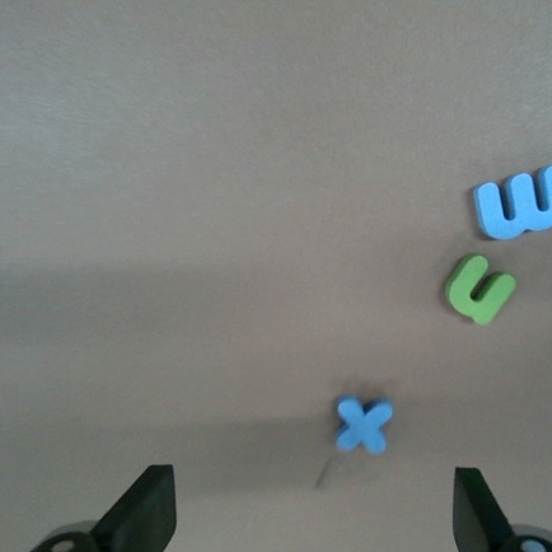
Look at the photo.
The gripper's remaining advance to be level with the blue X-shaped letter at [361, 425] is 5.6 cm.
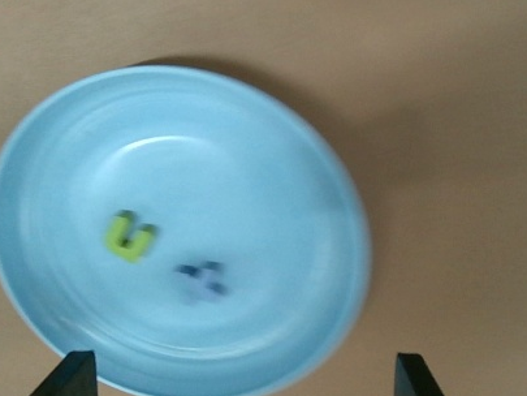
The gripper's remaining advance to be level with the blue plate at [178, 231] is 12.1 cm.
